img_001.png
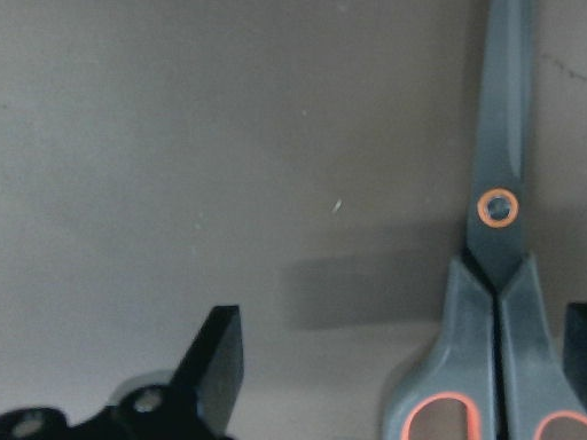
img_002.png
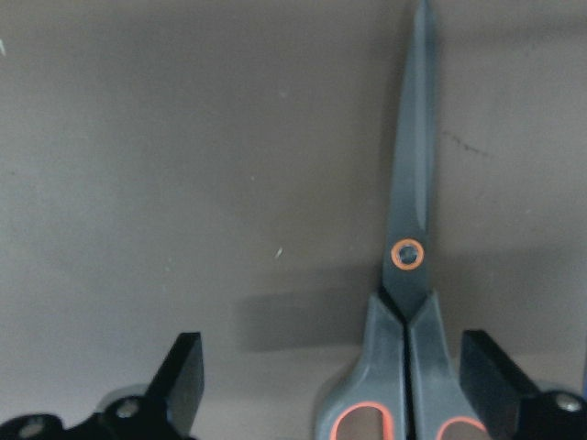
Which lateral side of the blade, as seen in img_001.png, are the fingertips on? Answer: left
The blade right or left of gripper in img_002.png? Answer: right
